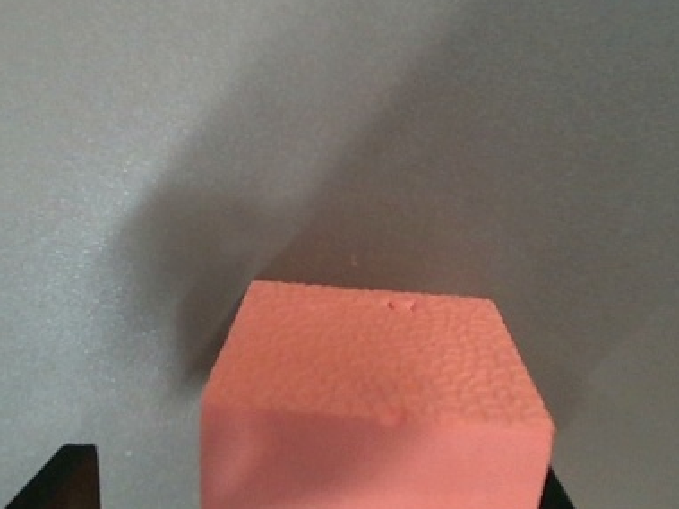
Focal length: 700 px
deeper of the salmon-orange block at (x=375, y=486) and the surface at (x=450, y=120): The surface at (x=450, y=120).
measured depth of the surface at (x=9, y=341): 7.1 in.
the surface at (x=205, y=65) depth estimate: 6.2 in.
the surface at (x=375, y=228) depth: 6.6 in.
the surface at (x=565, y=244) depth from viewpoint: 6.6 in.
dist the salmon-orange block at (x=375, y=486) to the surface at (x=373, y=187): 2.8 in.
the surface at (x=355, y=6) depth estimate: 6.0 in.
